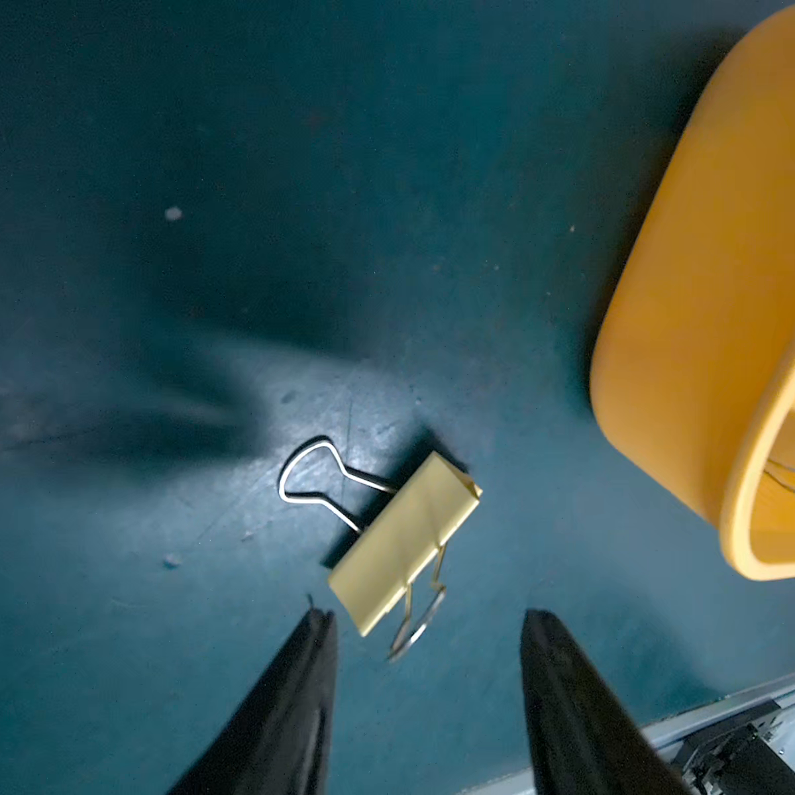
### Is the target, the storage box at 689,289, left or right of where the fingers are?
right

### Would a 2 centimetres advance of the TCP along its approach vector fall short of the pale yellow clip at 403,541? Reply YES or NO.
YES.

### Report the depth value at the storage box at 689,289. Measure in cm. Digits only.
11.8

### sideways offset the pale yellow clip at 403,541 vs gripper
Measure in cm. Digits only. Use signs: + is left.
0.8

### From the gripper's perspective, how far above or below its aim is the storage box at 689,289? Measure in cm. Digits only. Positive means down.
-5.6

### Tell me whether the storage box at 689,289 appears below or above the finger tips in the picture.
Above.

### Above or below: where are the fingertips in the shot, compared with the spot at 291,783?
Above.

